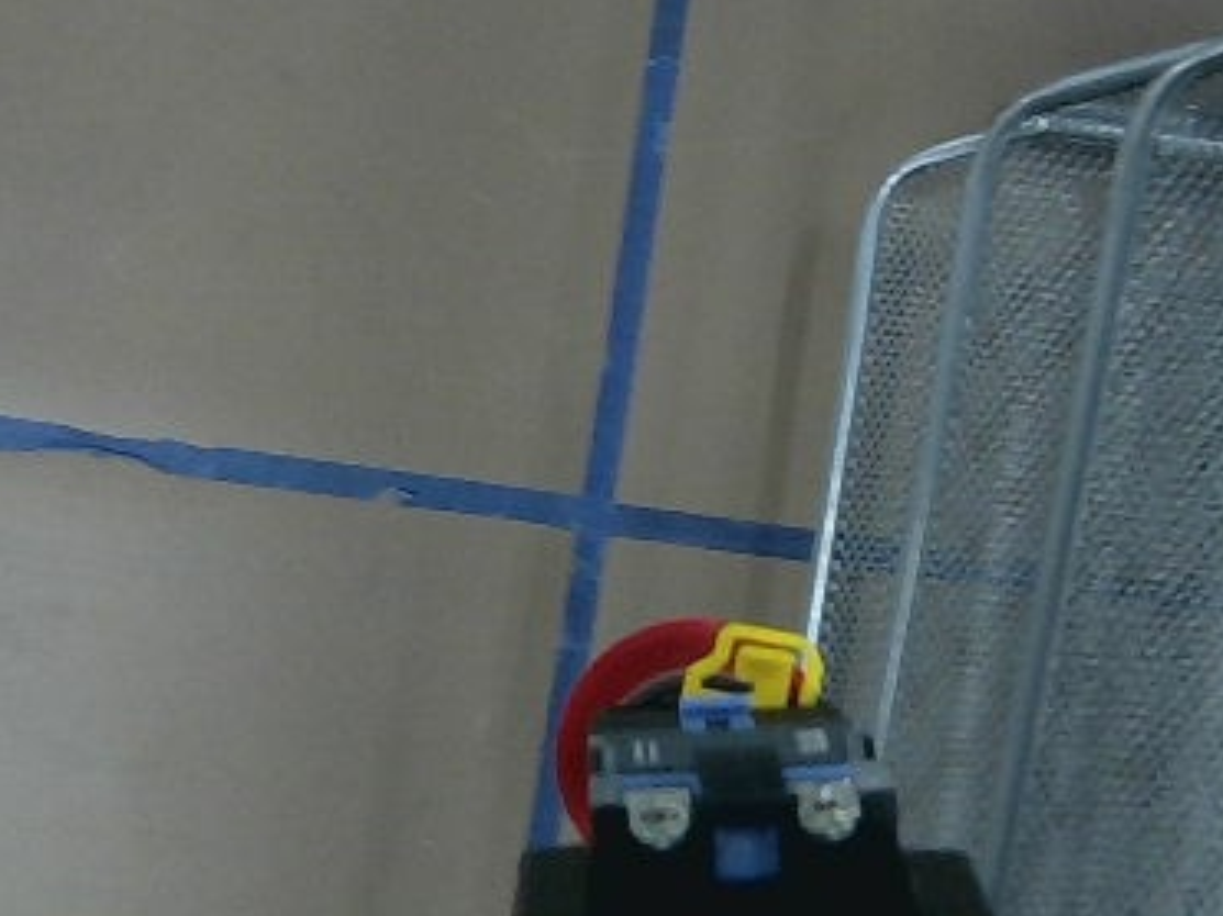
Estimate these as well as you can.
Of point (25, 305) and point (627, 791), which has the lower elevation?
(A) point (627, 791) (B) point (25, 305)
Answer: (B) point (25, 305)
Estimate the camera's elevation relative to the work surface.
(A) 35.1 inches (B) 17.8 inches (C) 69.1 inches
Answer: (B) 17.8 inches
